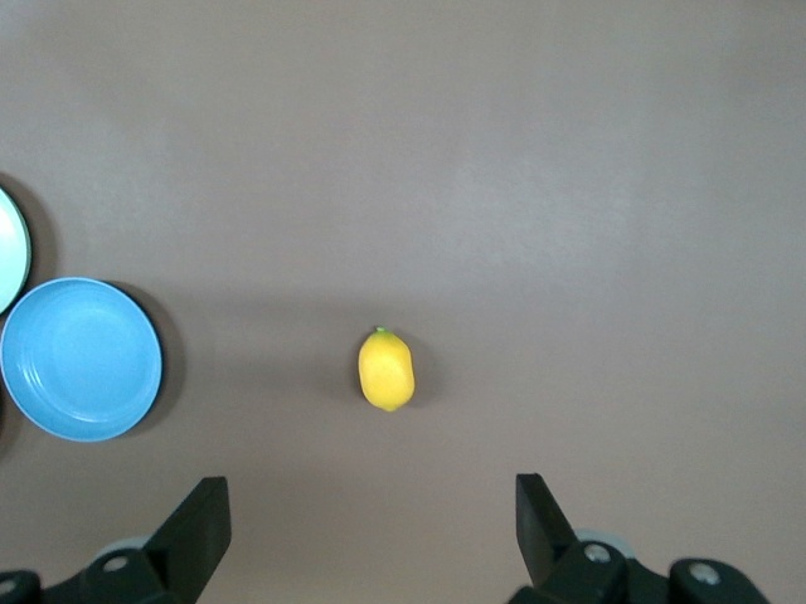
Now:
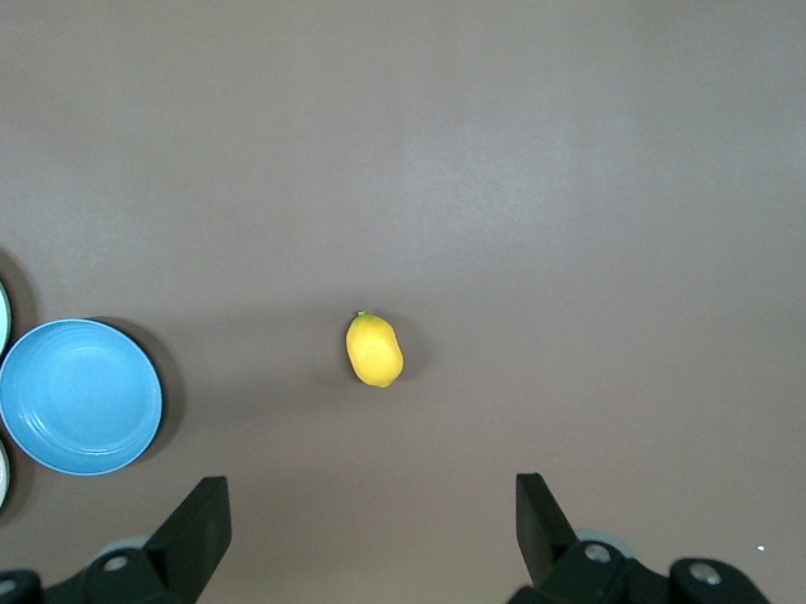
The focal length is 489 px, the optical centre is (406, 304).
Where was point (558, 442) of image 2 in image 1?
[561, 503]
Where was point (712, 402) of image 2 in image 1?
[735, 494]
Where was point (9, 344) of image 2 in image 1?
[22, 291]
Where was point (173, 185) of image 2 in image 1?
[215, 163]
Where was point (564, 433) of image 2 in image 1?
[569, 495]
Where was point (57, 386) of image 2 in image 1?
[61, 344]
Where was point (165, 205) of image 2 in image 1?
[203, 181]
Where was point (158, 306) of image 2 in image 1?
[176, 282]
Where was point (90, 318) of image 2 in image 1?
[105, 281]
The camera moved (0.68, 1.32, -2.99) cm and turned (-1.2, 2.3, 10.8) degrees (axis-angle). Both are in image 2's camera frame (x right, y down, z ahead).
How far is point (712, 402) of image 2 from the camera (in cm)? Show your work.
Match in image 1: (735, 494)
Lens distortion: small
Without the rotation = (735, 494) rotated by (1.2, -2.3, -10.8) degrees = (733, 417)
Disparity in x = 733 - 712 = 21 px
Pixels from centre = 733 - 406 = 327 px
Depth = (focal length × move right - pixels from centre × move ahead) / disparity = (489 × 0.68 - 327 × (-2.99)) / 21 = (332.52 - (-977.73)) / 21 = 1310.25 / 21 = 62.4 cm
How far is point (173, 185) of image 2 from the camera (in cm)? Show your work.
Match in image 1: (215, 163)
Lens distortion: small
Without the rotation = (215, 163) rotated by (1.2, -2.3, -10.8) degrees = (166, 190)
Disparity in x = 166 - 173 = -7 px, too small to triangulate
Estimated depth ≈ 58.0 cm
